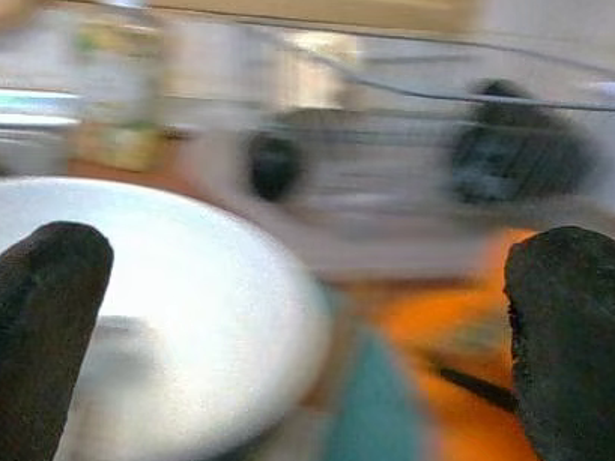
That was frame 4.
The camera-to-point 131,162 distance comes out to 0.492 meters.
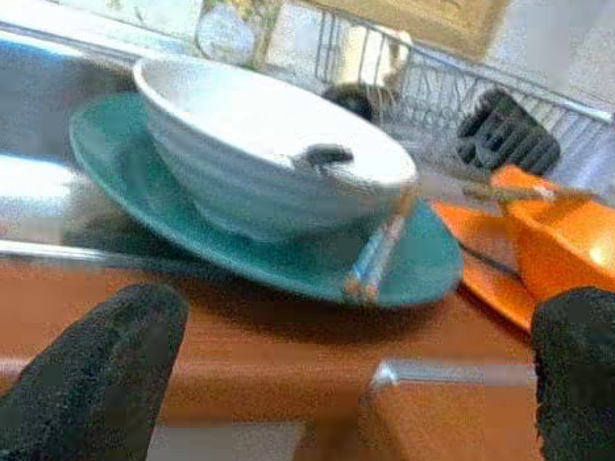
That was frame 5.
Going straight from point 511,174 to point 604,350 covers 0.368 meters.
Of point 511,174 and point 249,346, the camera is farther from point 511,174.
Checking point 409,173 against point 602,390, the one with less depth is point 602,390.
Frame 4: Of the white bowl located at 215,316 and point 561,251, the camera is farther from the white bowl located at 215,316.
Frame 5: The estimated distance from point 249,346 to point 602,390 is 0.176 meters.
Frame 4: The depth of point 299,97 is 0.515 meters.
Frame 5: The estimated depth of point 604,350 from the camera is 0.075 meters.
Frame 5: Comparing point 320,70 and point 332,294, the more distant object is point 320,70.
